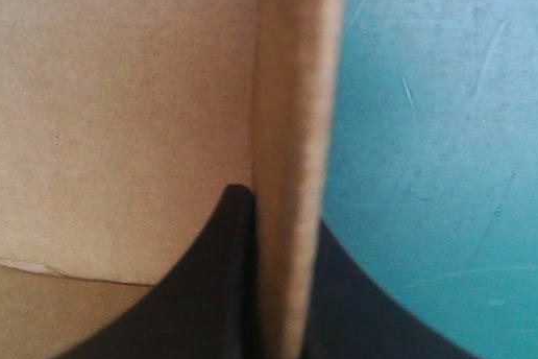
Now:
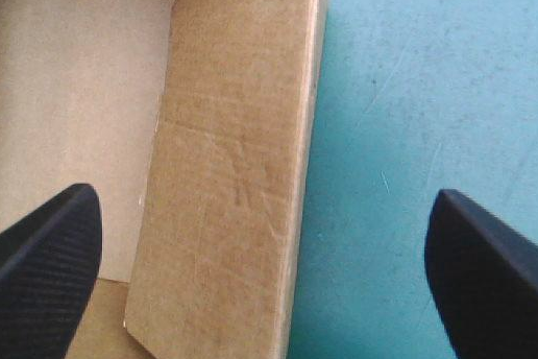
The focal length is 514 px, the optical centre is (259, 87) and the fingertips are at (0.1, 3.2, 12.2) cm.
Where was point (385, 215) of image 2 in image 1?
[405, 144]
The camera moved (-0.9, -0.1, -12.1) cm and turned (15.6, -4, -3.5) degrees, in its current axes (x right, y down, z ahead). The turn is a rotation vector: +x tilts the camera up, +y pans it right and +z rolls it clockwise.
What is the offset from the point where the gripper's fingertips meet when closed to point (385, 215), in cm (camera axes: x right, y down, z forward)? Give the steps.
Match in image 1: (405, 144)
Lens distortion: small
With the camera's turn undone = (405, 144) rotated by (-15.6, 4, 3.5) degrees = (449, 308)
Parallax in y = 308 - 215 = 93 px
Pixels from centre = 308 - 87 = 221 px
Depth = (focal length · move down - pixels from centre · move ahead) / parallax = (514 · (-0.1) - 221 · (-12.1)) / 93 = (-51.4 - (-2674.1)) / 93 = 2622.7 / 93 = 28.2 cm
Right of the camera = (x - centre x) · depth / focal length = (385 - 259) · 28.2 / 514 = 6.9 cm
Down from the camera = (y - centre y) · depth / focal length = (215 - 87) · 28.2 / 514 = 7.0 cm
From the fingertips = (right, down, depth) - fingertips = (6.9, 7.0, 28.2) - (0.1, 3.2, 12.2) = (6.8, 3.8, 16.0) cm
Between the fingers? no
